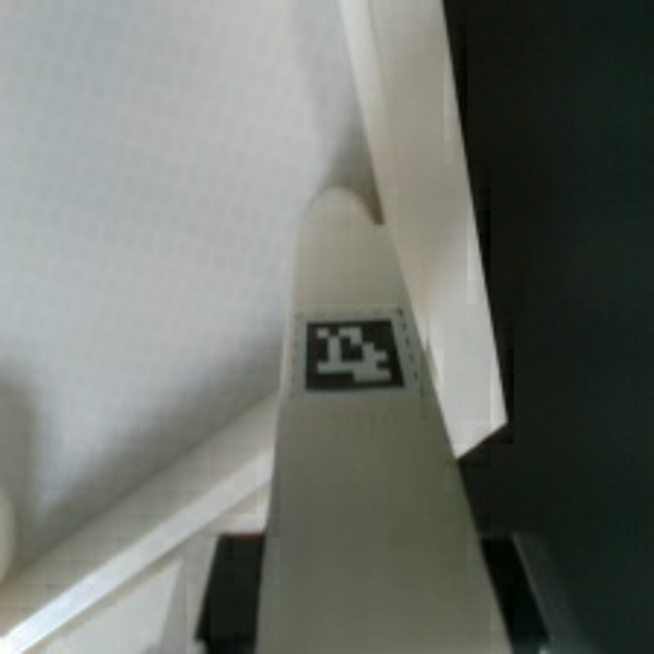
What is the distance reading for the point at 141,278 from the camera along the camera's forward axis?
0.179 meters

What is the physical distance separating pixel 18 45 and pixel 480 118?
16.6cm

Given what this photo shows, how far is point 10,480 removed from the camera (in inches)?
7.58

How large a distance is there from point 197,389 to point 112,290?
3.9cm

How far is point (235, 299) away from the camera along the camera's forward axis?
0.183 m

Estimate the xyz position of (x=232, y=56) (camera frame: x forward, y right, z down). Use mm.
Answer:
(165, -36, -53)

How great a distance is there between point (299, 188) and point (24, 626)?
14.8cm

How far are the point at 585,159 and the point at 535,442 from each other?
71 mm

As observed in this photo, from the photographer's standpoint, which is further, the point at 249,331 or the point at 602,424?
the point at 602,424

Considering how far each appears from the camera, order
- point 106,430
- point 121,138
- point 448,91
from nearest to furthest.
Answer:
point 448,91 → point 121,138 → point 106,430

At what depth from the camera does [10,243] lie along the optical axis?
0.173 meters

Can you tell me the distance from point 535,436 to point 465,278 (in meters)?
0.073

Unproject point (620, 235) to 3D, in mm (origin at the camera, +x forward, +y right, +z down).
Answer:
(189, 118, -20)

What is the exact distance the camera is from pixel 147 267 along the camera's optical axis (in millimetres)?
179

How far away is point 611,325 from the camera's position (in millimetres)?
197

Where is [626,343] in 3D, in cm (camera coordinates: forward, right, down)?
(19.9, 12.7, 0.5)

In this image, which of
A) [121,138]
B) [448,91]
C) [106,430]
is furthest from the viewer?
[106,430]

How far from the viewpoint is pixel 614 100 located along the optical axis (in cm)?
17.7

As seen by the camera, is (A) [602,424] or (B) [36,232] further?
(A) [602,424]

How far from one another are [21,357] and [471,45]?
0.186 m

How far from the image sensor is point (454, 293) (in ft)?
0.528

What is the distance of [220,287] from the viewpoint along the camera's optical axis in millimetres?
182

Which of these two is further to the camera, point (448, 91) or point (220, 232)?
point (220, 232)
